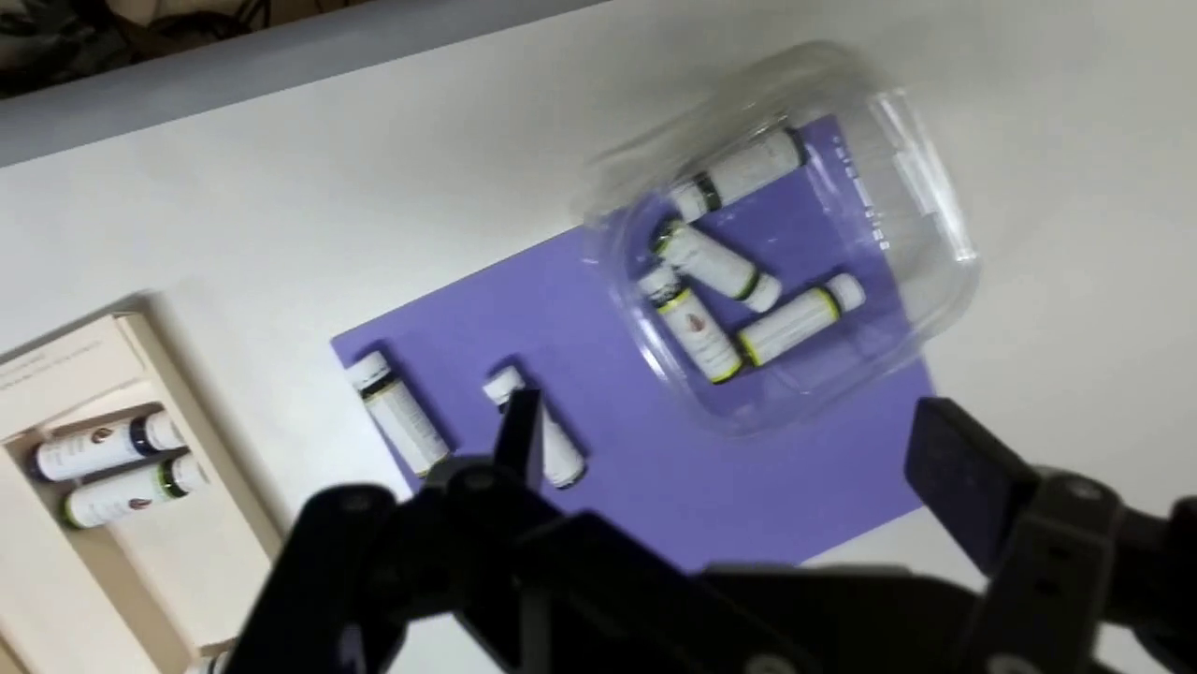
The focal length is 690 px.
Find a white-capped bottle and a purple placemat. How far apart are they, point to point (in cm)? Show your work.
White-capped bottle: pixel (829, 300), depth ≈ 40.3 cm
Purple placemat: pixel (762, 497), depth ≈ 44.5 cm
Offset across the image ≈ 12.8 cm
Depth offset = 44.5 - 40.3 = 4.2 cm
Distance = √(offset across the image² + depth offset²) = √(12.8² + 4.2²) = 13.5 cm
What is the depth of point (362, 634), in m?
0.089
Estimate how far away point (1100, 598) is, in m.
0.084
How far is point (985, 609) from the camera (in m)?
0.078
